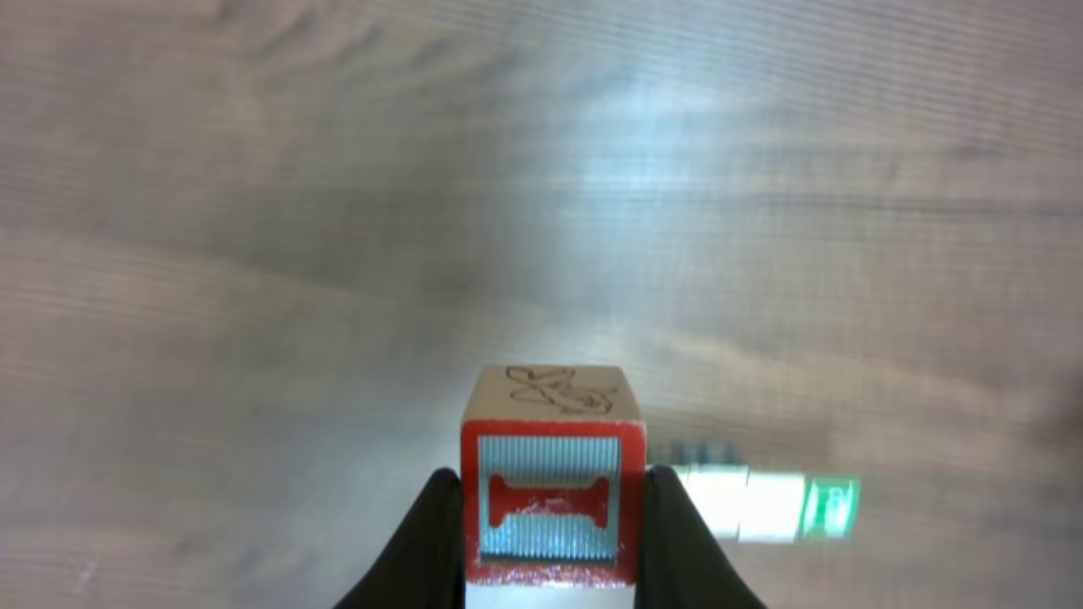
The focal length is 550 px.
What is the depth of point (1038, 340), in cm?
29.9
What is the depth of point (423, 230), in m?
0.27
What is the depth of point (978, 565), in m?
0.34
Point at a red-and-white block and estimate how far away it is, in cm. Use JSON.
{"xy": [554, 432], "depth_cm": 9.0}
